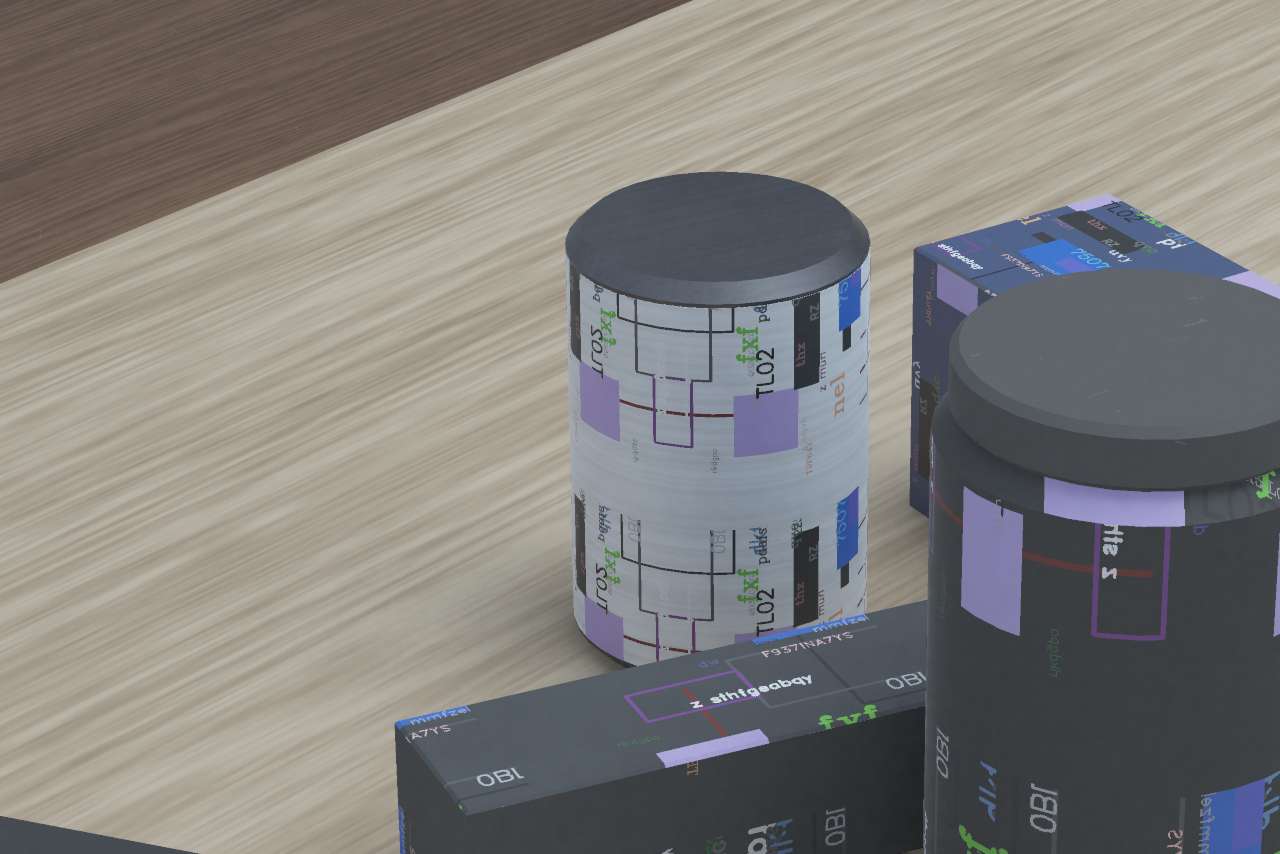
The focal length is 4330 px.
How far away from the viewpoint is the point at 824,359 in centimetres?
103.6

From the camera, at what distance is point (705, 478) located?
103.9cm

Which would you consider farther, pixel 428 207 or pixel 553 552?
pixel 428 207

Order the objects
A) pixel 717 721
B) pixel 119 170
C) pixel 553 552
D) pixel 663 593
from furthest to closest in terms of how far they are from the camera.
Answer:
pixel 119 170
pixel 553 552
pixel 663 593
pixel 717 721

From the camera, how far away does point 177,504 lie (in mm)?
1161

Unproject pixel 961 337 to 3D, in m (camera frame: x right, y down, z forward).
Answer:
(0.068, -0.019, 0.913)

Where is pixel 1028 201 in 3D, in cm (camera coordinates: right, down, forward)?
(12.0, -6.9, 133.4)

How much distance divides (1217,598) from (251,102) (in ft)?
7.117

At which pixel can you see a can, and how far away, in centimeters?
(716,413), 103.1 centimeters

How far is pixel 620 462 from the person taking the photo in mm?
1047

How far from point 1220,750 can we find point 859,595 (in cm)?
18.9

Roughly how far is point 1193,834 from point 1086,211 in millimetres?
266

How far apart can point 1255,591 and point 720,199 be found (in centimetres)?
22.2

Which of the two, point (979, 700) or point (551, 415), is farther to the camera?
point (551, 415)

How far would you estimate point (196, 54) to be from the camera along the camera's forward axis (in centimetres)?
308.9

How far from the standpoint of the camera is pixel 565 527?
1.146 meters

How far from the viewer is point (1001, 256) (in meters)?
1.113

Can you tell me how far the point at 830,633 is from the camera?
101.3 centimetres
